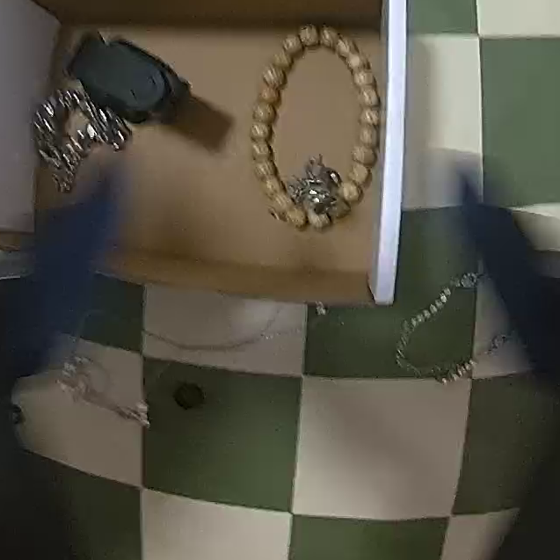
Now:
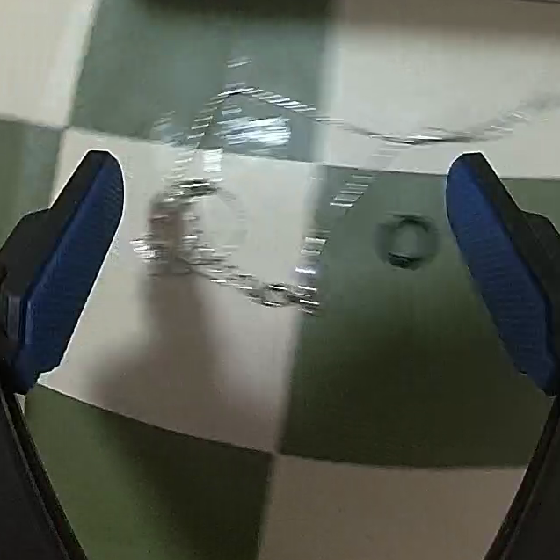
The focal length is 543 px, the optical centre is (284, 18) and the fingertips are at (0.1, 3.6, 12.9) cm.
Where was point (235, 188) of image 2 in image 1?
[101, 361]
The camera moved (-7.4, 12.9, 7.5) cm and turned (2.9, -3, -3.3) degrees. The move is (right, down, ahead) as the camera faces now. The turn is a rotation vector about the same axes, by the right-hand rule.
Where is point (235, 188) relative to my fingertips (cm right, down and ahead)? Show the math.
Same point in image 1: (101, 361)
Lens distortion: too large to triangulate
Depth by eye ≈ 13.6 cm
Right of the camera ≈ -1.3 cm
Down from the camera ≈ 4.4 cm
Offset = (right, down, depth) - fingertips = (-1.3, 4.4, 13.6) - (0.1, 3.6, 12.9) = (-1.4, 0.8, 0.7) cm
Between the fingers? yes
